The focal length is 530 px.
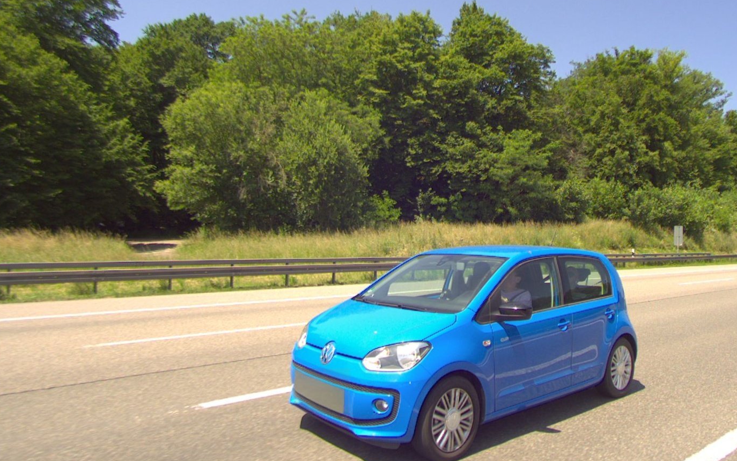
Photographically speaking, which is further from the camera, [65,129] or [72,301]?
[65,129]

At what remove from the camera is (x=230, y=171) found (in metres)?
33.2

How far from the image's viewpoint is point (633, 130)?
50646 millimetres

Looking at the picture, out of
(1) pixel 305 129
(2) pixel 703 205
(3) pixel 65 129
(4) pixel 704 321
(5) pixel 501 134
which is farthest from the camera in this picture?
(2) pixel 703 205

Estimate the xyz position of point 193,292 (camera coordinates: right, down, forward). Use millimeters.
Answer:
(-5274, 1799, 16438)

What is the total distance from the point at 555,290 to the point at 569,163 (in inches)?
1831

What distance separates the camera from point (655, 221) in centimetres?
4771

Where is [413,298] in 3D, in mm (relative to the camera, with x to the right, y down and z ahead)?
(413, 601, 4857)

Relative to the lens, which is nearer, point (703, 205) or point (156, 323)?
point (156, 323)

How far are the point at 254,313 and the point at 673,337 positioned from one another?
26.5 ft

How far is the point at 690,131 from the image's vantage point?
67.8m

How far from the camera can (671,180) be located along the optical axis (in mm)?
57152

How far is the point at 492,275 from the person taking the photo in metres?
5.64

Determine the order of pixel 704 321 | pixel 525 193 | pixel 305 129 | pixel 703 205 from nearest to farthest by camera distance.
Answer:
pixel 704 321 < pixel 305 129 < pixel 525 193 < pixel 703 205

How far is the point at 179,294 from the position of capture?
1621cm

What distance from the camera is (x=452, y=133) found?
39521 mm

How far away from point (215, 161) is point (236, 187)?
193 centimetres

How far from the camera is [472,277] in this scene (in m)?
5.87

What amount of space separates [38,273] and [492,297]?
13.9 m

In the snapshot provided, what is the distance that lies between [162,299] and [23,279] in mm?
3377

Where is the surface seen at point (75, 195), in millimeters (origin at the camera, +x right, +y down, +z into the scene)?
(-17058, -1976, 32208)

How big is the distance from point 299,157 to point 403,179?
1132 centimetres

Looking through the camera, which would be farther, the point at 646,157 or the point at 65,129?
the point at 646,157
